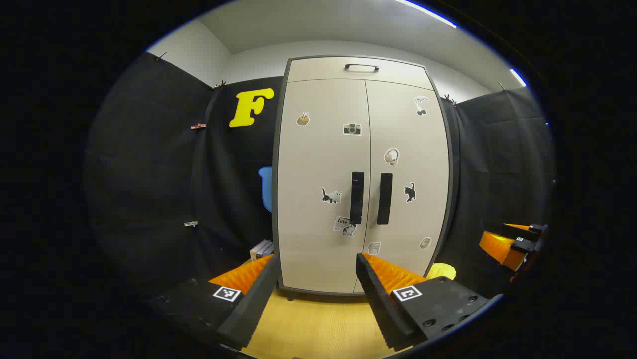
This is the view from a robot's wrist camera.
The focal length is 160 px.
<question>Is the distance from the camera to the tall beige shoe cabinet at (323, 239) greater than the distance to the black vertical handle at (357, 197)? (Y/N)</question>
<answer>Y.</answer>
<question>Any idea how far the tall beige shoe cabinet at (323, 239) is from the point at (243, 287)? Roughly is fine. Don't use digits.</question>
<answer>Thirty-seven centimetres.</answer>
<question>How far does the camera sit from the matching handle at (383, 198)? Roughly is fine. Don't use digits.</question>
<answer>Thirty-six centimetres.</answer>
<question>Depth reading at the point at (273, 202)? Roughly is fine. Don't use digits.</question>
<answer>Forty-five centimetres.</answer>
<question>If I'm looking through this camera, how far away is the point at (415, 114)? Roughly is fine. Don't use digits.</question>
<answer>Thirty-seven centimetres.</answer>
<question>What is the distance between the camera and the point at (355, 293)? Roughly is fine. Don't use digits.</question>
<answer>Forty-three centimetres.</answer>
